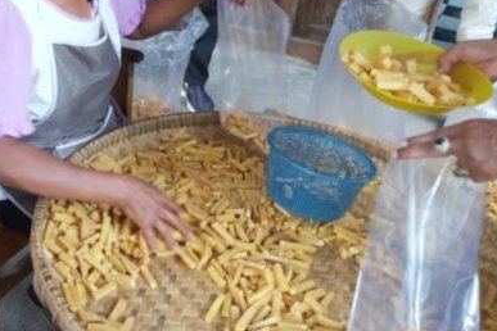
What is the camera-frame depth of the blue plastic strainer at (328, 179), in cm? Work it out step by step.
Opposite edges: (265, 173), (377, 173)
True span across the line of sight ≈ 20.6 cm
Apparent span = 377 - 265 = 112 px
Focal length ≈ 610 px
Distance from the camera = focal length × true span / apparent span = 610 × 20.6 / 112 = 112.2 cm
